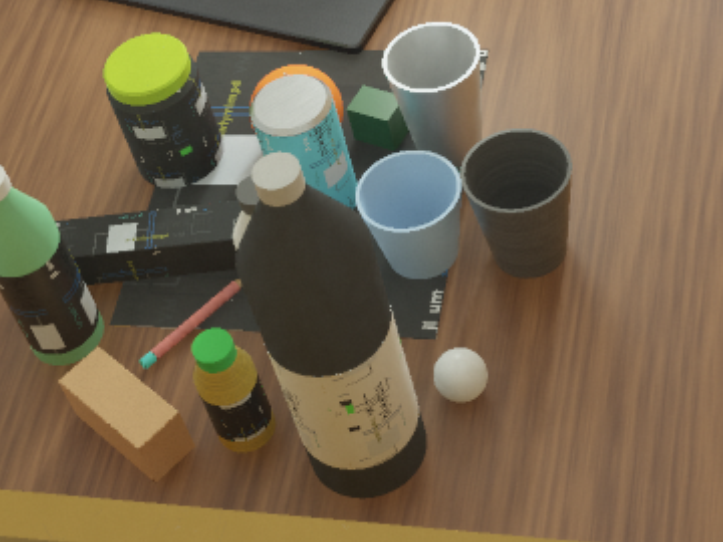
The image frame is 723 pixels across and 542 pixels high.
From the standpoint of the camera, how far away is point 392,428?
119.8cm

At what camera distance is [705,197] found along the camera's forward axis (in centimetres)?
136.1

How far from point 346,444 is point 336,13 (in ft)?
1.652

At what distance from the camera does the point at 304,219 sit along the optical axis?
104.9 cm

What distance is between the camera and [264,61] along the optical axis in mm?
1547

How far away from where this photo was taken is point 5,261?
4.169 feet

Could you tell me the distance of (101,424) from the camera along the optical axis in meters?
1.292

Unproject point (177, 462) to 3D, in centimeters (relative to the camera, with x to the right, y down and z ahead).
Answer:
(-13.8, 14.4, 129.6)

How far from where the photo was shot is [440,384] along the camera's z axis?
126.3cm

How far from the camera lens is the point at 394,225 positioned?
1382 mm

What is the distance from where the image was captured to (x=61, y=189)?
4.909 feet

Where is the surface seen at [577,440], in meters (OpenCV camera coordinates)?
(0.154, 0.121, 1.246)

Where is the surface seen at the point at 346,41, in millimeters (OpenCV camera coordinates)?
(-13, -205, 1526)
